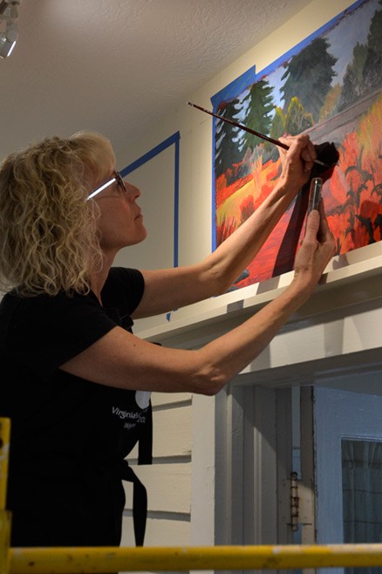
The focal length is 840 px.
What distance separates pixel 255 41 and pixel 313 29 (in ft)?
0.94

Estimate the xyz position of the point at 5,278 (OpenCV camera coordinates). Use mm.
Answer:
(-404, -18, 1862)

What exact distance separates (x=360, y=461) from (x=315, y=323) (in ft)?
2.89

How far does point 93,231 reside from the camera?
1.89 m

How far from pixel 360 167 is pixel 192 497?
1115 millimetres

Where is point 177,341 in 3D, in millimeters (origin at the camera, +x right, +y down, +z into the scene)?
(-43, 178, 2745)

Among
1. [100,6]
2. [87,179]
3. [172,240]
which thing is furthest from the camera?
[172,240]

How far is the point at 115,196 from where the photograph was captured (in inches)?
81.9

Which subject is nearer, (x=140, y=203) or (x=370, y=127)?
(x=370, y=127)

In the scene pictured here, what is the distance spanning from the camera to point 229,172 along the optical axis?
2569mm

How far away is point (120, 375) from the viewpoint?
1.58 meters

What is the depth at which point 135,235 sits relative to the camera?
2106 millimetres

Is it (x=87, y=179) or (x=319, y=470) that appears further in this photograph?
(x=319, y=470)

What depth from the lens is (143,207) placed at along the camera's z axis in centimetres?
313

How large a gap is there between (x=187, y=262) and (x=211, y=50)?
674mm

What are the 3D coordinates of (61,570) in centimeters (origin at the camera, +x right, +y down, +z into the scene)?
(-16, 36, 106)

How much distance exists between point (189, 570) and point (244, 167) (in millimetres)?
1573

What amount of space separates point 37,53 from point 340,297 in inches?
50.7

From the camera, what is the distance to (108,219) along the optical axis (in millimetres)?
2046

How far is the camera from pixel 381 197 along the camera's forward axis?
1.94 meters

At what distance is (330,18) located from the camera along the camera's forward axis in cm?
221

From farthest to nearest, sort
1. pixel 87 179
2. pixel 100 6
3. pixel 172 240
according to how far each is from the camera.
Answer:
pixel 172 240 > pixel 100 6 > pixel 87 179

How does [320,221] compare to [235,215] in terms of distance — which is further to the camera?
[235,215]
